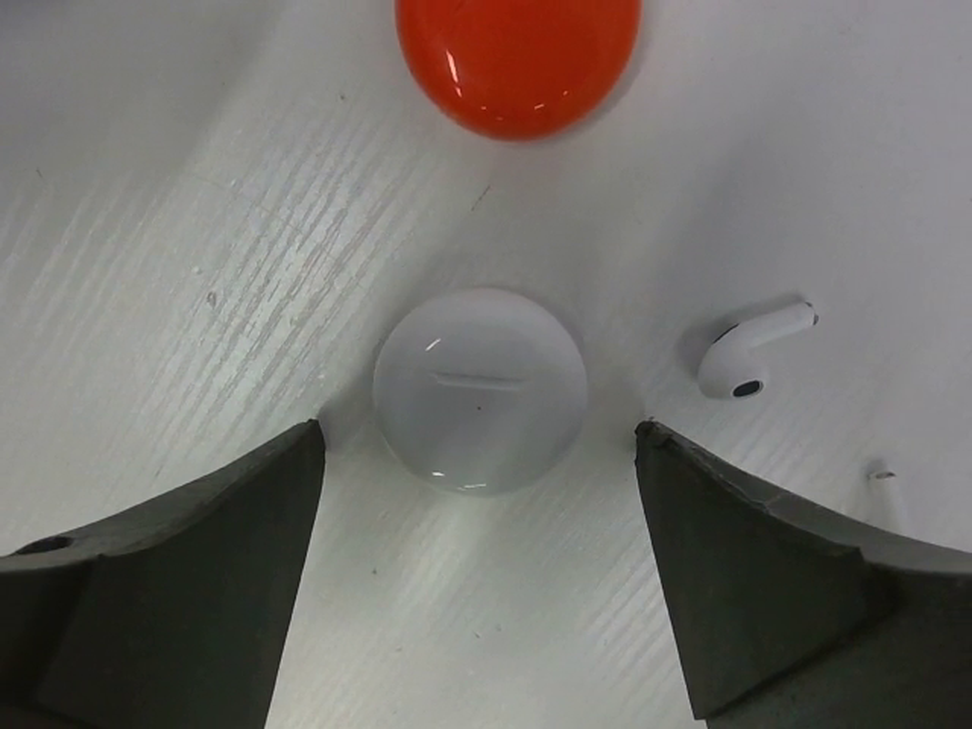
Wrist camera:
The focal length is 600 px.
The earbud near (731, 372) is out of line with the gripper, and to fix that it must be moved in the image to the left.
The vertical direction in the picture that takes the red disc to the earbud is down.
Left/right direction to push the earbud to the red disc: left.
